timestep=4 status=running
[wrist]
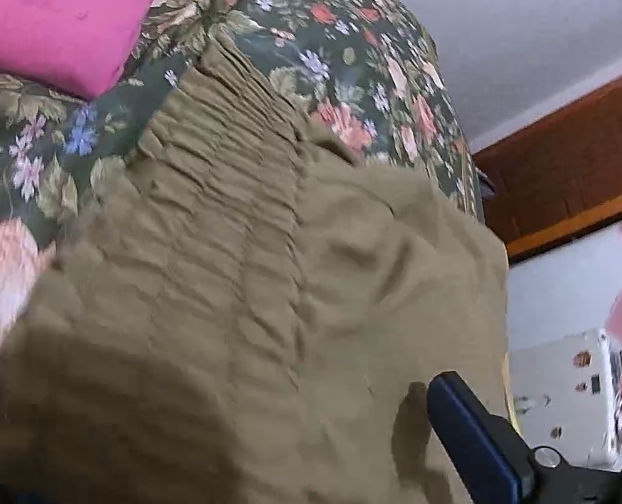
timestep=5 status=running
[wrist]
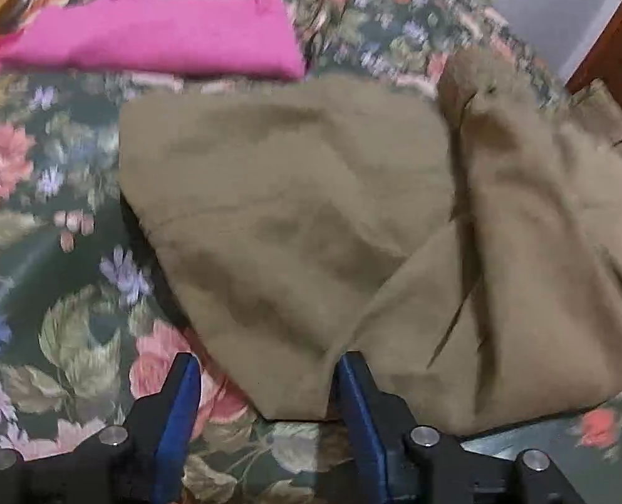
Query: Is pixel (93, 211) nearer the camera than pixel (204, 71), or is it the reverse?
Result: pixel (93, 211)
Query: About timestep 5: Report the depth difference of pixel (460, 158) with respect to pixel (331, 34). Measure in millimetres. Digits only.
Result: -162
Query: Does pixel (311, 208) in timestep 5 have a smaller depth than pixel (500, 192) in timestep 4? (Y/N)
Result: Y.
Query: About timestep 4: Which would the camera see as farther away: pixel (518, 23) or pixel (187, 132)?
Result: pixel (518, 23)
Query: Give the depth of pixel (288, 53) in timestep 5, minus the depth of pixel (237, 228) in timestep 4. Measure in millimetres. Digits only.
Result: 155
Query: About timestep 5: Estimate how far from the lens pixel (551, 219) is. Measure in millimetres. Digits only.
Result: 123
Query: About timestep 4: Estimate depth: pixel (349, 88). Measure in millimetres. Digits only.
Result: 300
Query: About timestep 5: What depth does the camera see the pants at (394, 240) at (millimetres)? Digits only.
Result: 138
